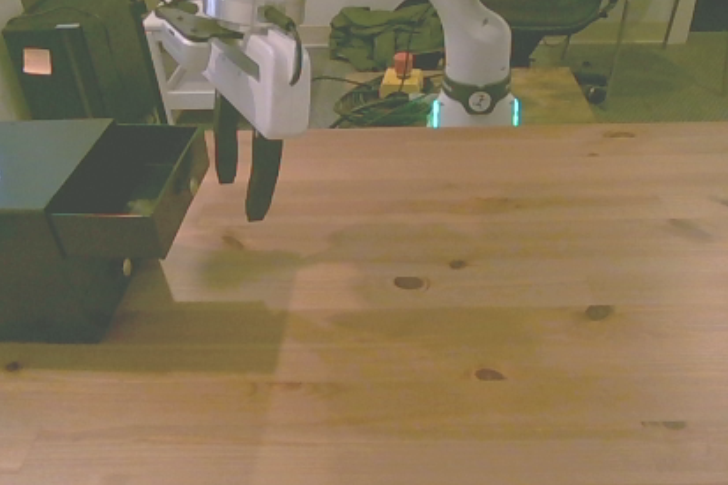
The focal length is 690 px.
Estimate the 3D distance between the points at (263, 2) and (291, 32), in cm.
4.9
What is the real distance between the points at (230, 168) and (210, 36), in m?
0.13
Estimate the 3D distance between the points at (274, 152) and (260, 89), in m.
0.07
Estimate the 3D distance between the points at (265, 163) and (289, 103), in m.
0.08
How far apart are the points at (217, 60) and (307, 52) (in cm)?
13.9
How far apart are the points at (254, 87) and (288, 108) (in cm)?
4.2
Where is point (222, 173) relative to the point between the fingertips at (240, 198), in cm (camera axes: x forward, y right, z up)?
2.5, -2.3, 2.4
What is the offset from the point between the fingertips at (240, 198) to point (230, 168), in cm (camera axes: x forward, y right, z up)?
2.6, -1.6, 2.9
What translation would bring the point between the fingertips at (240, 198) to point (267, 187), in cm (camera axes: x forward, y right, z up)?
-5.3, 3.4, 1.1
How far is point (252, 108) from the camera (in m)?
0.57
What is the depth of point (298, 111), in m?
0.54
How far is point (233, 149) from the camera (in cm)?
68.5
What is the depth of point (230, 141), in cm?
68.0
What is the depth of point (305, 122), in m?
0.55
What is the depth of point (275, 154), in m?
0.60
